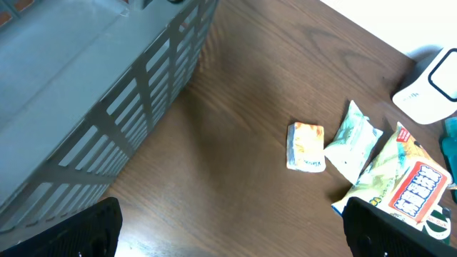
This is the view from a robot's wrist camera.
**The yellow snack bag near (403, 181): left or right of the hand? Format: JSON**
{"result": "right"}

